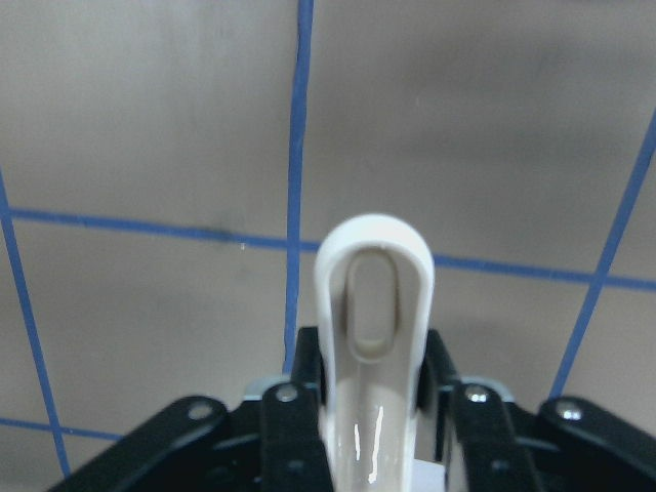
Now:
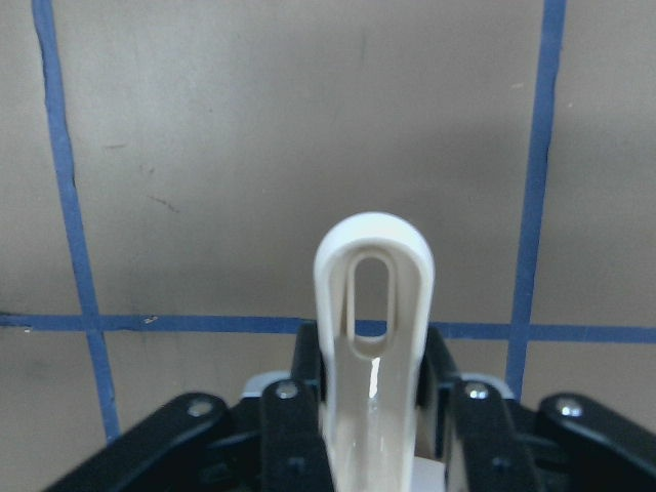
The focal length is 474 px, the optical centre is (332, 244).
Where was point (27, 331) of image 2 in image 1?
[243, 247]
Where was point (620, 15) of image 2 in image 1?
out of view
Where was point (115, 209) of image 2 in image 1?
[332, 164]
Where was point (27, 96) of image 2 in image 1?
[278, 70]
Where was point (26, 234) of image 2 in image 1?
[257, 175]
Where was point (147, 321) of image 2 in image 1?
hidden
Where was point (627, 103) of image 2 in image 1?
out of view
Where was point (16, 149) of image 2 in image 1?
[262, 110]
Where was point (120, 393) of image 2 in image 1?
[307, 298]
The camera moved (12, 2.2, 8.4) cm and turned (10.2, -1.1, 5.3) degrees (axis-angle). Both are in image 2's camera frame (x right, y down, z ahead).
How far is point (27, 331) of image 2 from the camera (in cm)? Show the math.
Same point in image 1: (243, 247)
Lens distortion: small
Corrected for the turn = (243, 247) rotated by (-10.2, 1.1, -5.3) degrees = (255, 340)
Disparity in x = 255 − 27 = 228 px
Pixels from centre = 255 − 332 = -77 px
Depth = (focal length × move right − pixels from centre × move ahead) / disparity = (474 × 12 − (-77) × 8.4) / 228 = (5688 − (-646.8)) / 228 = 6334.8 / 228 = 27.8 cm
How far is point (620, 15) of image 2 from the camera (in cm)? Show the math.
Same point in image 1: out of view, so can't triangulate
Depth by eye ≈ 21.7 cm
